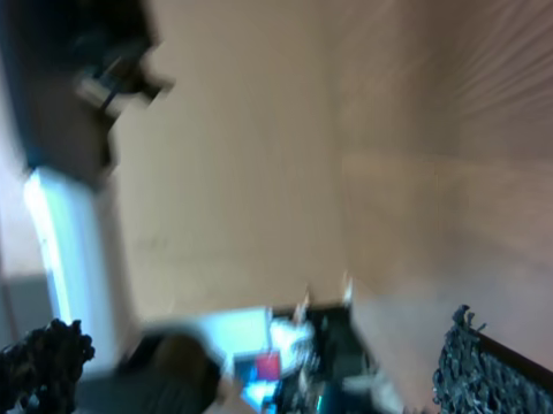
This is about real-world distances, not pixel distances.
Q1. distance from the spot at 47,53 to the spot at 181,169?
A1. Around 28.5 in.

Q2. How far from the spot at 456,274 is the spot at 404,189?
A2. Around 5.9 in.

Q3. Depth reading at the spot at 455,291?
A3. Around 16.6 in.

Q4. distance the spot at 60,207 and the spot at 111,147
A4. Around 3.1 in.

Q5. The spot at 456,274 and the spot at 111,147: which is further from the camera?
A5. The spot at 456,274.

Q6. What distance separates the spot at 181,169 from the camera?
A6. Around 34.7 in.

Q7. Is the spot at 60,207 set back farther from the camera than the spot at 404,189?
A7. No.

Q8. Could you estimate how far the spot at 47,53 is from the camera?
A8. Around 6.6 in.

